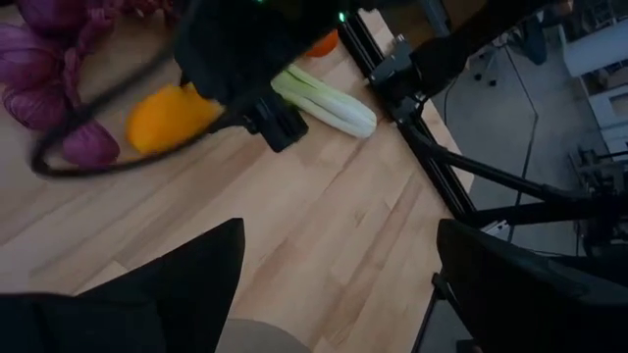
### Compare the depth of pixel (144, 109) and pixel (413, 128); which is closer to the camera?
pixel (144, 109)

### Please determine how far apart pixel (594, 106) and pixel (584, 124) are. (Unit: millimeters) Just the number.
364

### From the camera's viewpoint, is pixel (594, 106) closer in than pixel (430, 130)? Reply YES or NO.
NO

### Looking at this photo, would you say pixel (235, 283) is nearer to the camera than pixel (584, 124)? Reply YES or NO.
YES

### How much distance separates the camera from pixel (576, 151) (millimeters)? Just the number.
5559

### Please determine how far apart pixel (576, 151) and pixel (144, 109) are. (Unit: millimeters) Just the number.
7103

